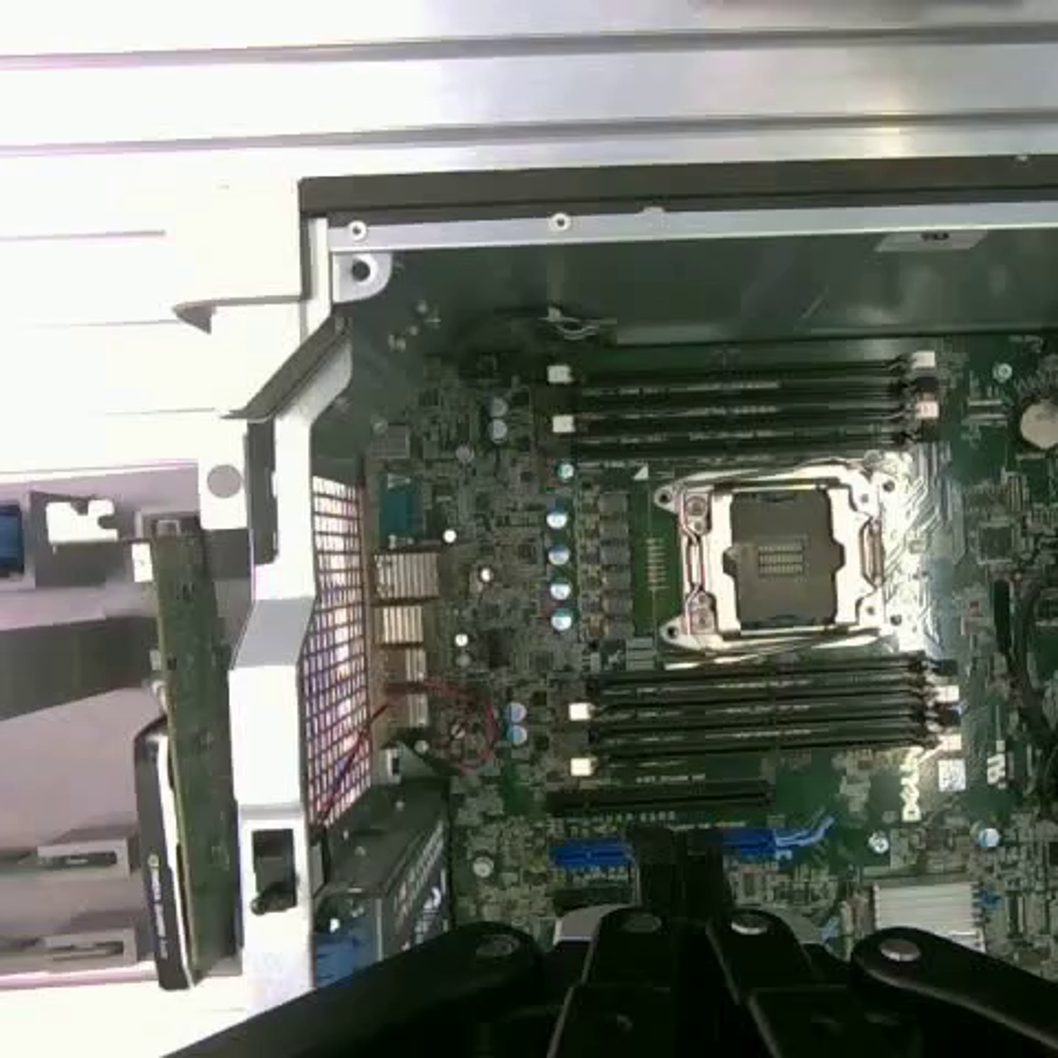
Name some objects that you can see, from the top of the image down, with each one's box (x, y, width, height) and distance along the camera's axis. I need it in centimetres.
1. black memory slot: [577, 406, 329, 33]; 36.3 cm
2. blue plastic part: [379, 478, 44, 66]; 35.3 cm
3. black memory slot: [593, 672, 335, 40]; 36.1 cm
4. black memory slot: [591, 697, 337, 48]; 36.1 cm
5. black memory slot: [597, 721, 331, 42]; 36.1 cm
6. black memory slot: [544, 780, 230, 38]; 35.9 cm
7. blue plastic part: [774, 816, 59, 33]; 35.0 cm
8. blue plastic part: [551, 827, 227, 44]; 35.4 cm
9. blue plastic part: [313, 917, 64, 70]; 23.6 cm

